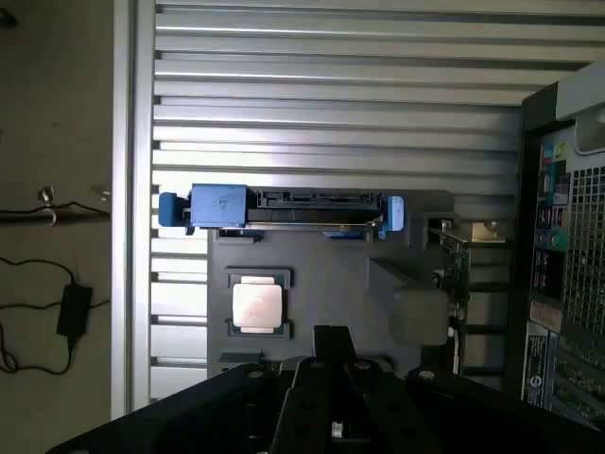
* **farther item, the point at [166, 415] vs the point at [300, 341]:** The point at [300, 341].
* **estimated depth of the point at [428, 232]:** 12 in.
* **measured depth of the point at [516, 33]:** 13 in.
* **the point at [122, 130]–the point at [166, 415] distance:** 12 in.
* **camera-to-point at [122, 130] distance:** 13 in.
